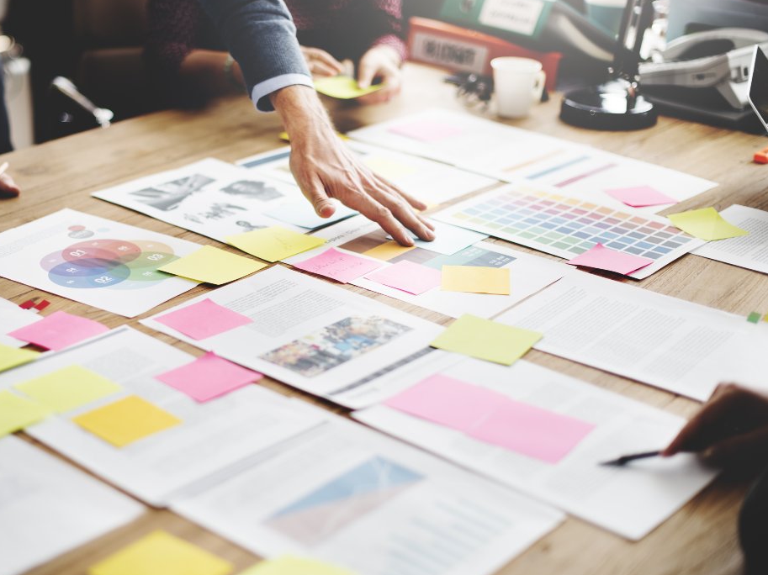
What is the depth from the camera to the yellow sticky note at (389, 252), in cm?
135.5
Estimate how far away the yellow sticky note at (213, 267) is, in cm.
128.7
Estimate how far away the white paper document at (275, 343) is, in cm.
111.0
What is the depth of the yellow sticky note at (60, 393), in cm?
99.7
